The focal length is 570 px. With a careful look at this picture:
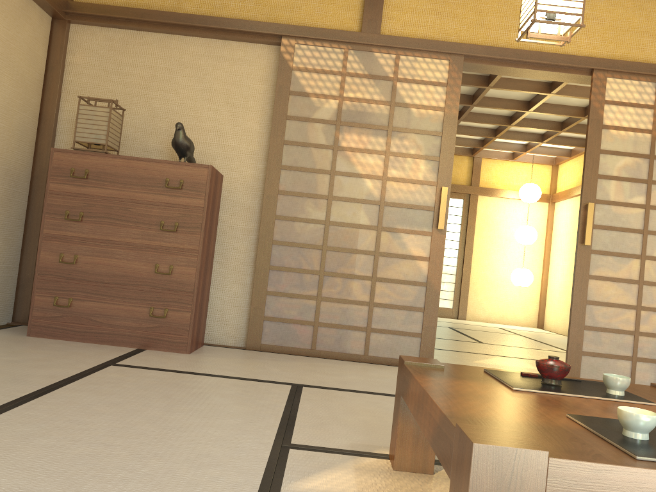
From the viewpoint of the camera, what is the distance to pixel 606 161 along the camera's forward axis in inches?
160

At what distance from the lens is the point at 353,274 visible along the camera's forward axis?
4.03 metres

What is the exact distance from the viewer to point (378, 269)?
13.2 feet

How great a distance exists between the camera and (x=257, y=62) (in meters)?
4.20

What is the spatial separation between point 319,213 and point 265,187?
0.42m

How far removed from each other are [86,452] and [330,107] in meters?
2.98

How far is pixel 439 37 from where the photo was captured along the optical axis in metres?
4.20

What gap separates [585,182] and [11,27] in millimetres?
4011

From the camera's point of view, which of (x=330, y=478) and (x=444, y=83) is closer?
(x=330, y=478)

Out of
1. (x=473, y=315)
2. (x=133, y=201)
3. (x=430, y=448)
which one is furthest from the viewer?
(x=473, y=315)

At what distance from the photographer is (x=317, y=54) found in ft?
13.4

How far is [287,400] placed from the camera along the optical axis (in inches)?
102

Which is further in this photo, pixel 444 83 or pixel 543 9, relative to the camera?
pixel 444 83

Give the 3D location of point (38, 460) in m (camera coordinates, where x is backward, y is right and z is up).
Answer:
(-1.58, -0.80, -0.60)

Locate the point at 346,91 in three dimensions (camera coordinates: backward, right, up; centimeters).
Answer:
(-409, 13, 111)

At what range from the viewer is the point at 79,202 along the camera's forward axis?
11.7ft

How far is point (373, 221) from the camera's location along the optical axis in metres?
4.05

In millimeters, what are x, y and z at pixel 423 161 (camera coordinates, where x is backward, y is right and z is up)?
(-4064, 680, 603)

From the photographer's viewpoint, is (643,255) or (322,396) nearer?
(322,396)

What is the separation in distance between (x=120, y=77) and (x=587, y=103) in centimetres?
561

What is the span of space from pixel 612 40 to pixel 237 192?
2988 millimetres

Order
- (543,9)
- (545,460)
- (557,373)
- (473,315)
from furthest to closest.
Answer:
(473,315) → (543,9) → (557,373) → (545,460)

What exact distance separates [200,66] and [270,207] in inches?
46.8
